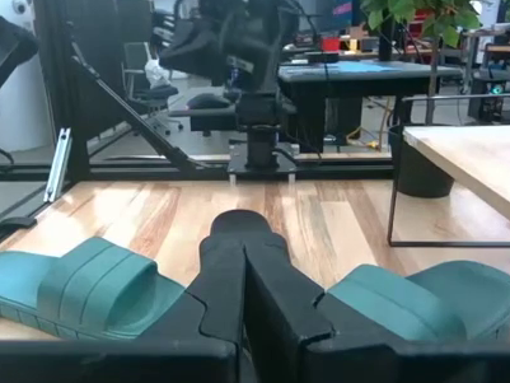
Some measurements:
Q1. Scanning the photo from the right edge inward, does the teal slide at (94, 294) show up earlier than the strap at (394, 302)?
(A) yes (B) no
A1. B

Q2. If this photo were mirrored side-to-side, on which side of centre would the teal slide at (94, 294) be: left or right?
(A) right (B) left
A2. A

